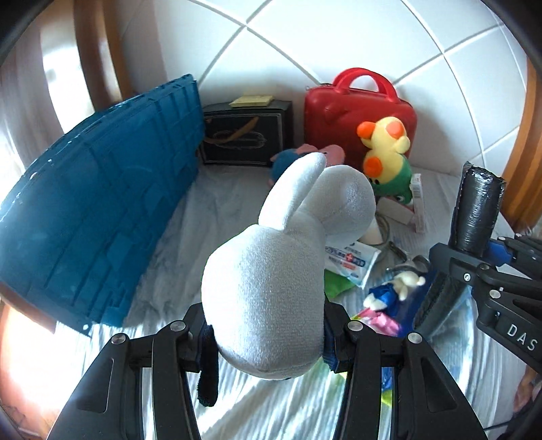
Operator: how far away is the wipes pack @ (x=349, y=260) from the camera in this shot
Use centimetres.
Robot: It's about 31.2 cm away.
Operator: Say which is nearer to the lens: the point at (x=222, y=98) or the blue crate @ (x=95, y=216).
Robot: The blue crate @ (x=95, y=216) is closer.
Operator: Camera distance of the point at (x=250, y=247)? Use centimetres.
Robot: Estimated at 9.3 cm.
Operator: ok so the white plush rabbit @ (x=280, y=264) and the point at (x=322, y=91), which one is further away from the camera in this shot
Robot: The point at (x=322, y=91) is more distant.
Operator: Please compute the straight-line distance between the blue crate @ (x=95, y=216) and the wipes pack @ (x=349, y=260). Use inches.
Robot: ~14.8 in
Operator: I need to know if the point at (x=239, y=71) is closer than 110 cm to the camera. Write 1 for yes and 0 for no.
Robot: 1
